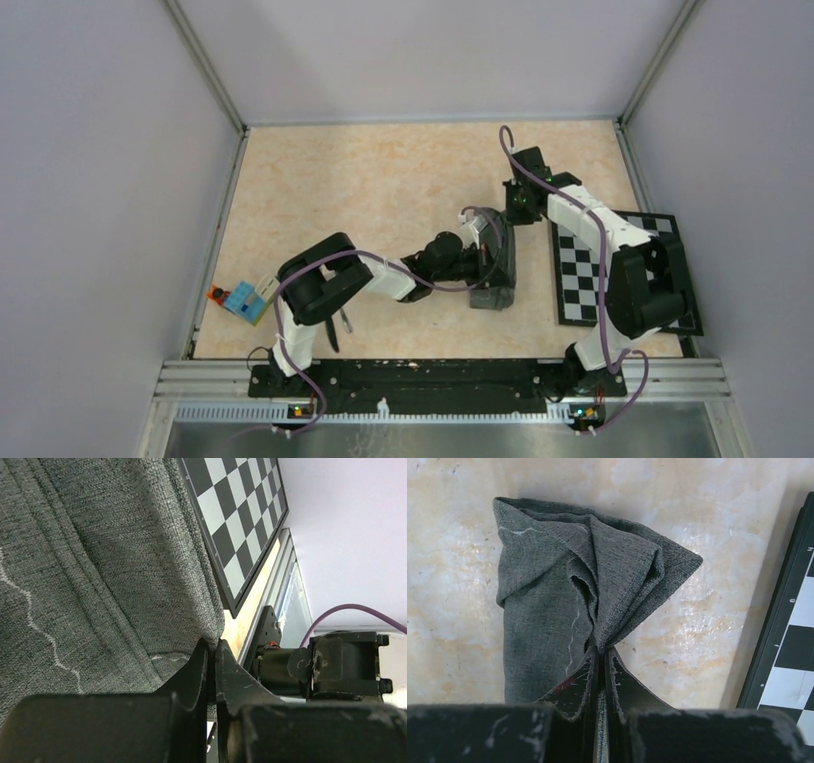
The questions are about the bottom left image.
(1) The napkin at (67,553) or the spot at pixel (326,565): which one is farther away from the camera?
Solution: the spot at pixel (326,565)
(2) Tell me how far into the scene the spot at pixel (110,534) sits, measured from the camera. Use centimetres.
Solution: 13.9 centimetres
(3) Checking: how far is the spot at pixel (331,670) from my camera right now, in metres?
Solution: 0.282 metres
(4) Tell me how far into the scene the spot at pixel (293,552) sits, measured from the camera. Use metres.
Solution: 0.568 metres
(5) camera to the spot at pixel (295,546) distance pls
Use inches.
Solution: 22.5 inches
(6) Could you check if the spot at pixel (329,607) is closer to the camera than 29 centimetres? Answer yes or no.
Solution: no
